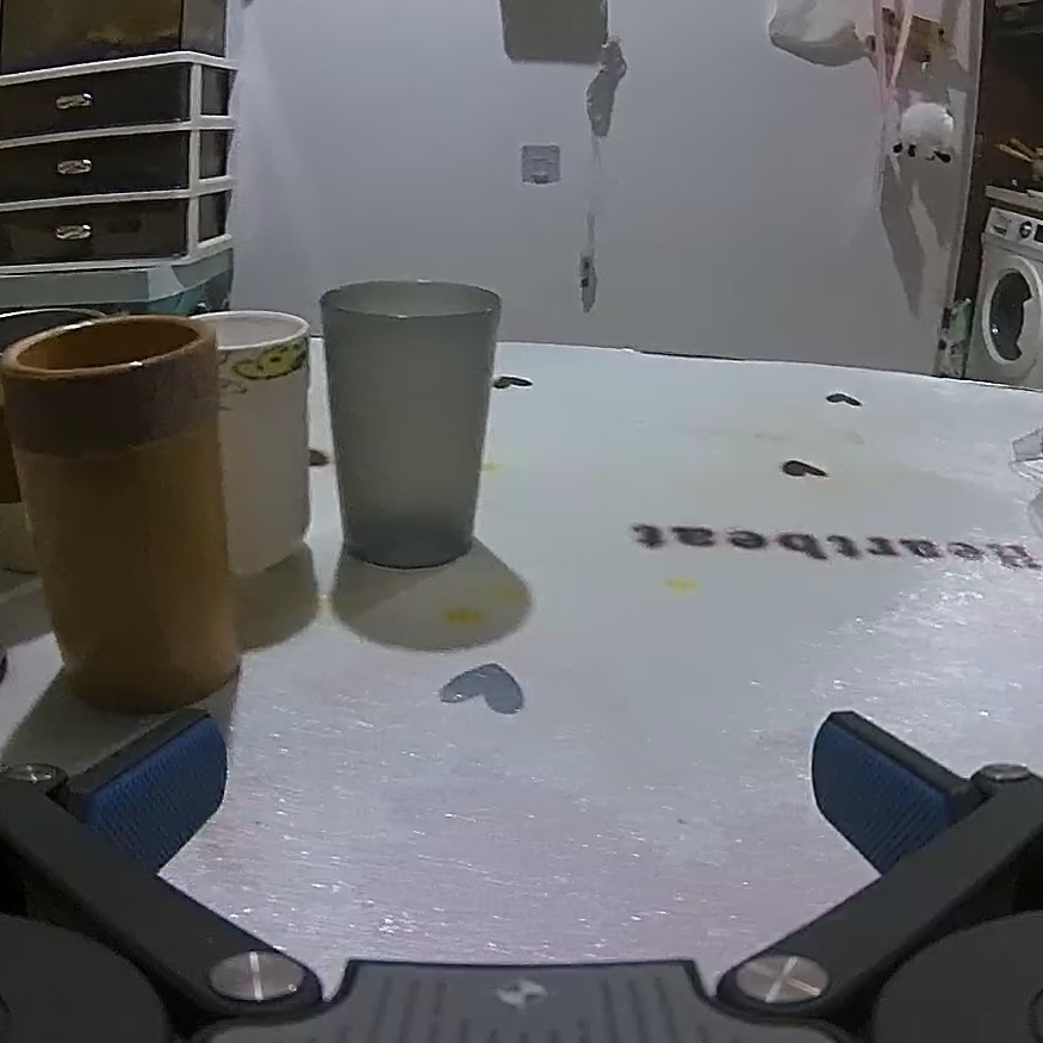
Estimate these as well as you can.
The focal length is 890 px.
If I push the white mug from its left side, will it move away from the centre or toward the centre of the photo?
A: away from the centre
B: toward the centre

B

Which horizontal direction in the image must a gripper holding the brown cylinder cup go to deliver it to the grey tumbler, left or right?
A: left
B: right

B

Suppose the lens faces north horizontally: is the brown cylinder cup more to the west or east of the image centre?
A: east
B: west

B

Should the camera pan right to bring the white mug to the centre of the shot?
A: no
B: yes

A

